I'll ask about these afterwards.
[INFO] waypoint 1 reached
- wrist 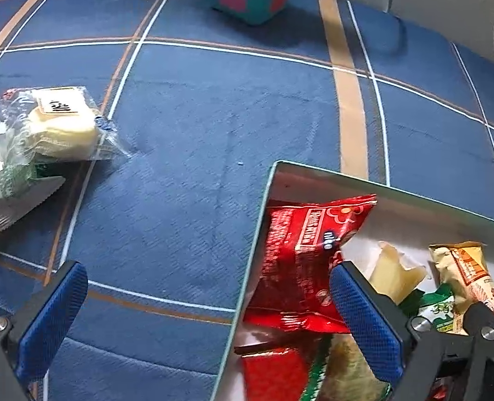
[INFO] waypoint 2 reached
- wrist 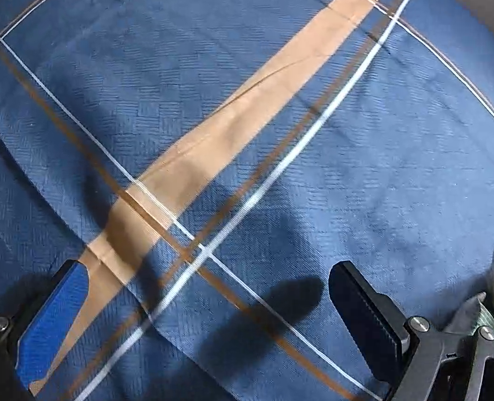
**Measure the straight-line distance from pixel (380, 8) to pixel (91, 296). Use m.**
~0.278 metres.

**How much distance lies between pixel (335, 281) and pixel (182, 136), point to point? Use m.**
~0.097 metres.

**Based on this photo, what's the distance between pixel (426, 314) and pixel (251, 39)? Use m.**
~0.191 metres.

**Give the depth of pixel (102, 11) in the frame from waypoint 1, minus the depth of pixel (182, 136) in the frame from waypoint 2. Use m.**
0.123 metres.

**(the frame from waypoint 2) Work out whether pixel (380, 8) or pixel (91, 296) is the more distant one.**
Pixel (380, 8).

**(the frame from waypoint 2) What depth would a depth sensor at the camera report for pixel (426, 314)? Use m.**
~0.132 metres.

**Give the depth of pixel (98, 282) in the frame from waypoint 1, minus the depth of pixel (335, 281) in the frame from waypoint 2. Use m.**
0.056 metres.

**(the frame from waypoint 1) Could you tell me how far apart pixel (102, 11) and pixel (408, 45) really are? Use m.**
~0.394 metres.

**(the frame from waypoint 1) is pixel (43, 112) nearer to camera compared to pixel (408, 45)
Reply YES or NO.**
YES.

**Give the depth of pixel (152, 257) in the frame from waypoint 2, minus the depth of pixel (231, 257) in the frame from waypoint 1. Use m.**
-0.066 metres.

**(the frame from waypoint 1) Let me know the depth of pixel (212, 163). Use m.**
~0.209 metres.

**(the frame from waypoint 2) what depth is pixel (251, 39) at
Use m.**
~0.155 metres.

